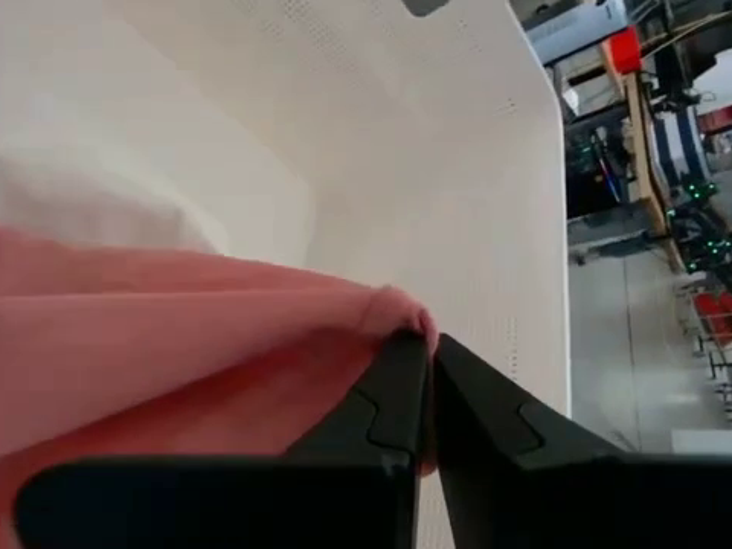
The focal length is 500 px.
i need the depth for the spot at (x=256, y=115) That's 381 mm.
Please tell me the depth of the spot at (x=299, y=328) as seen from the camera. The spot at (x=299, y=328) sits about 114 mm away.
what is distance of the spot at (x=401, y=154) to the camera Estimated at 381 mm.
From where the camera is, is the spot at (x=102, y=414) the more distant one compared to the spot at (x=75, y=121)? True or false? false
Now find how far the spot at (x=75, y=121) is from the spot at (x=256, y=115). Straight line: 130 mm.
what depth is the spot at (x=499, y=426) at That's 65 mm.
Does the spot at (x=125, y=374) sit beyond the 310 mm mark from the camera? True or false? false
